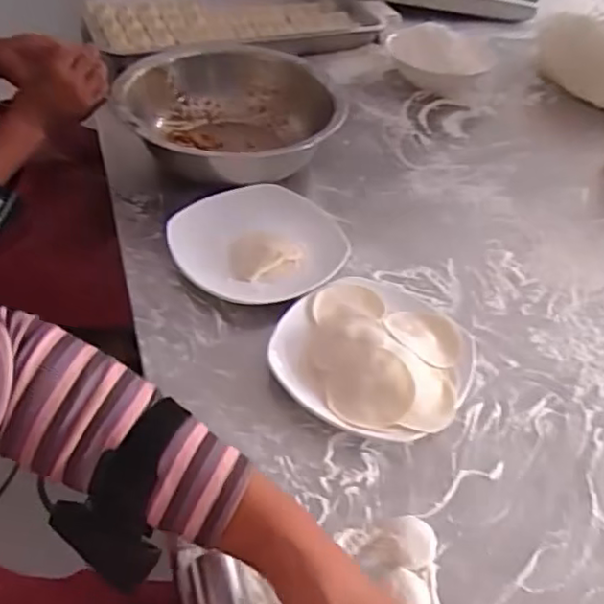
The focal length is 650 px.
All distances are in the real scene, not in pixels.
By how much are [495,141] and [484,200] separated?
15.4cm

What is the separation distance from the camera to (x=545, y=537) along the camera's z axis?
50.7 cm

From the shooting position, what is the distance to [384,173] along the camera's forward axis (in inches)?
33.66

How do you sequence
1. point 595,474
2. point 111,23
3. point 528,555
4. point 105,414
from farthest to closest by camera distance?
point 111,23, point 595,474, point 528,555, point 105,414

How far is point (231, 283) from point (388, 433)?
22.6 centimetres

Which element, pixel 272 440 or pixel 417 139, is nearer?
pixel 272 440

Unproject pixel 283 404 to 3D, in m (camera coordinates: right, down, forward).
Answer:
(-0.017, 0.091, 0.579)

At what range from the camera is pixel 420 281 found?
2.317 feet

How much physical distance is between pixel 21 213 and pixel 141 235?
17.1 centimetres

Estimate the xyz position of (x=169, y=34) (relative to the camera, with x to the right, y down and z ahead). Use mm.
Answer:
(-216, -436, 1055)

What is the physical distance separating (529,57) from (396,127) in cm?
43.7

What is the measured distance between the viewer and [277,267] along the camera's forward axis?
684mm

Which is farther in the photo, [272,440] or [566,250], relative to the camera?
[566,250]

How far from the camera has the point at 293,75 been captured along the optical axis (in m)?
0.898

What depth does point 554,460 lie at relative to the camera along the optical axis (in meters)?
0.562

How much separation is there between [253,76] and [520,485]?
64.4 cm

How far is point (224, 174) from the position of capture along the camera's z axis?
29.85 inches

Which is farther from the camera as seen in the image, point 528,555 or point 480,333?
point 480,333

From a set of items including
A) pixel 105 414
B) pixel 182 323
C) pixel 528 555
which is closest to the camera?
pixel 105 414

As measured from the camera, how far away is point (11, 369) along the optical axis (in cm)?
37.4

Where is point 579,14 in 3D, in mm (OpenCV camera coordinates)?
(445, -461, 1040)

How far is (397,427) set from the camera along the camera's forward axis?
548 millimetres

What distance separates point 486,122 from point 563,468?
591 mm
